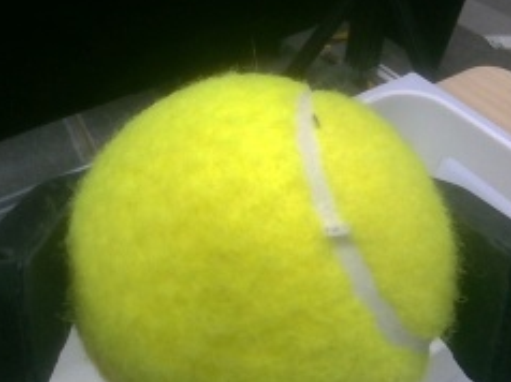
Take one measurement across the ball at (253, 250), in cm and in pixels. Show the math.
True span ≈ 6.1 cm
Endpoints: (69, 250), (456, 250)
Span in pixels = 456 − 69 = 387 px
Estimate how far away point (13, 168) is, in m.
1.233
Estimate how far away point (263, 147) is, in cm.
6.3
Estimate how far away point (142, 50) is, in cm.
111.5
